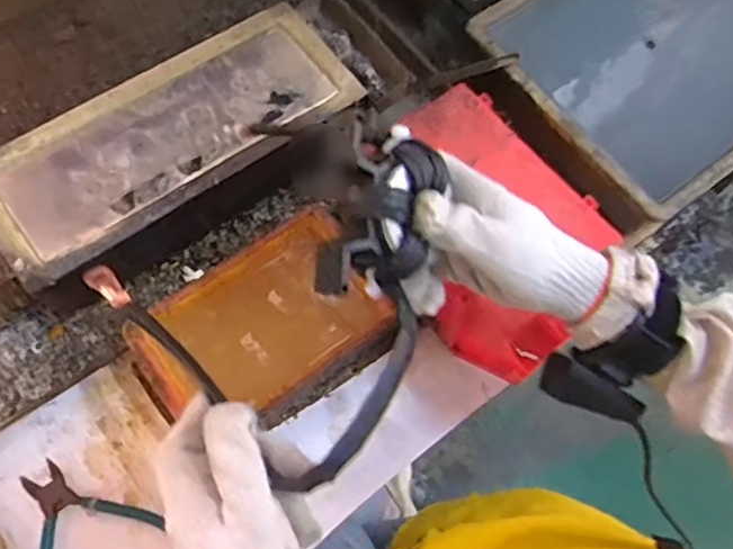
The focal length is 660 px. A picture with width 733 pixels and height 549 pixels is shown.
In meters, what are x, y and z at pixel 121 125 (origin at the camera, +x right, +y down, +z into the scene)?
(-0.222, -0.135, 0.610)

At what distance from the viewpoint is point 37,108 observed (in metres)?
0.71

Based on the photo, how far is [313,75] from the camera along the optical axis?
0.63 meters

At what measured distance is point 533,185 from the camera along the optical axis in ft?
1.85

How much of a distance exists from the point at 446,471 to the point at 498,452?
149 millimetres

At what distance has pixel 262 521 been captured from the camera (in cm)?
31.6

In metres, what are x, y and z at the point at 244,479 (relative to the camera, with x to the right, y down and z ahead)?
(-0.058, 0.099, 0.321)

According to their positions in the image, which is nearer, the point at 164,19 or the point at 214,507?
the point at 214,507

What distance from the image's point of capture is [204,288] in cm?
57.3

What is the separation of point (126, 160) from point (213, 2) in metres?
0.28

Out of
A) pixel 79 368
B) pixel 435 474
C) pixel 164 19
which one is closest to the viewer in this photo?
pixel 79 368

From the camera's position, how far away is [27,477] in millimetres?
568

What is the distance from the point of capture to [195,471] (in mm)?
342

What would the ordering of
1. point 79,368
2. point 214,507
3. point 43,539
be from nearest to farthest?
point 214,507
point 43,539
point 79,368

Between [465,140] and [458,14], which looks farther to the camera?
[458,14]

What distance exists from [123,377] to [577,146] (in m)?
0.49

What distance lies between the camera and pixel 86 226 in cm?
56.7

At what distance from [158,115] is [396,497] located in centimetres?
70.9

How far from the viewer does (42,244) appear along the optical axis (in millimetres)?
561

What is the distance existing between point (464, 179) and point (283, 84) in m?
0.29

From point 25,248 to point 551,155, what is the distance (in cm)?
52.2

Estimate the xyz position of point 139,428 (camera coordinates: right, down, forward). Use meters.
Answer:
(-0.198, 0.134, 0.586)

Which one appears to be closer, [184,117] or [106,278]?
[106,278]
